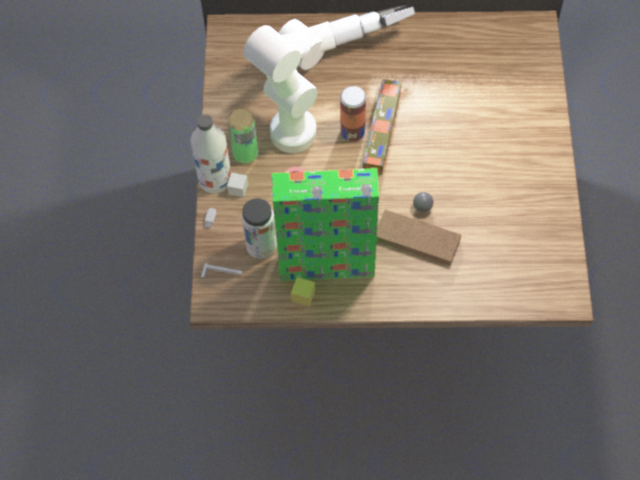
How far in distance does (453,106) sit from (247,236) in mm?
566

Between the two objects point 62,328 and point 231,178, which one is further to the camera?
point 62,328

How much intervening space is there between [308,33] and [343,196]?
56.0 centimetres

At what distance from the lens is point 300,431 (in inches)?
114.77

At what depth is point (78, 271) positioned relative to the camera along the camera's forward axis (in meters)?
3.135

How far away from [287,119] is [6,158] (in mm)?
1171

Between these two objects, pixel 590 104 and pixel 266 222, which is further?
pixel 590 104

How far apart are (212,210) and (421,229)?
0.429 metres

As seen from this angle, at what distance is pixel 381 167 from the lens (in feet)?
8.116

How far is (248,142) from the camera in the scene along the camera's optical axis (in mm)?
2447

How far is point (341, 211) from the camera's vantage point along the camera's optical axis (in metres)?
2.150

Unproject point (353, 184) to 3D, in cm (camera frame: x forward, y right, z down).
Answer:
(212.2, 5.9, -9.8)

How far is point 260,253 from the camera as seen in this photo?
2.383 meters

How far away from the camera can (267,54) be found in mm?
2220

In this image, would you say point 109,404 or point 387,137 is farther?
point 109,404

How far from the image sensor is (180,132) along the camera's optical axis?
333.8cm

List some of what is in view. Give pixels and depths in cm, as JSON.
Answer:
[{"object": "block", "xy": [303, 291], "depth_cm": 233.2}, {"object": "jar", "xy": [259, 228], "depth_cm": 229.6}]

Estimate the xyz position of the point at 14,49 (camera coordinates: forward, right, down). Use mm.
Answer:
(3486, -891, -555)
